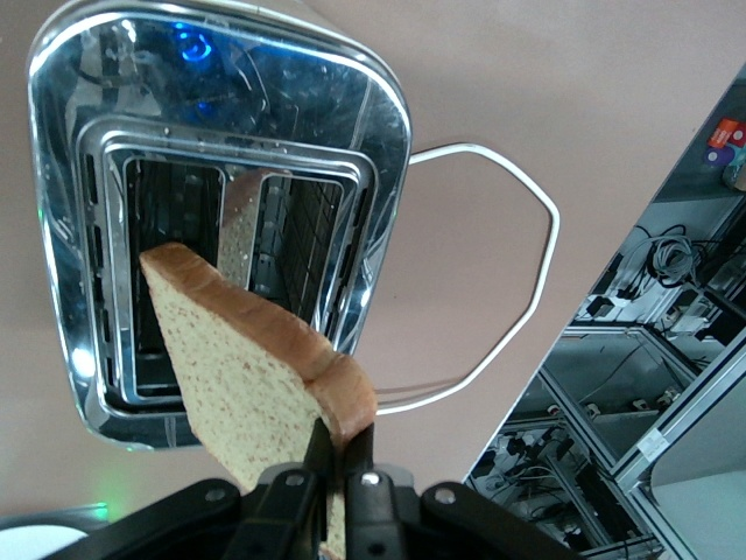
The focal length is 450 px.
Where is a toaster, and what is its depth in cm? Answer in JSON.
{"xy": [231, 128], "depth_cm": 17.5}
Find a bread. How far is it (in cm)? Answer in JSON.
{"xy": [258, 373], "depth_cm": 15.8}
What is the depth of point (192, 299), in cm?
16.8
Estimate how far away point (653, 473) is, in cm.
118.5
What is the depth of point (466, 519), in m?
0.10
